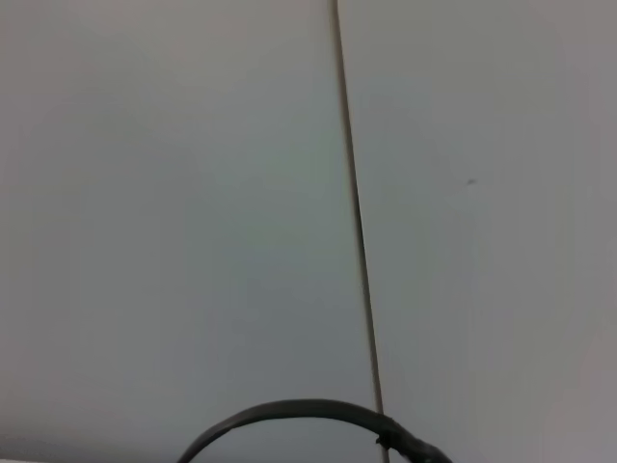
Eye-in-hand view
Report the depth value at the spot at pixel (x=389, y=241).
About 41.4cm.
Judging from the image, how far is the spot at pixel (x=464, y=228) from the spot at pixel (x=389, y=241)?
About 5.2cm.
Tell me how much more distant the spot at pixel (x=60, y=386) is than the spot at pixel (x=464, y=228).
About 14.6cm.
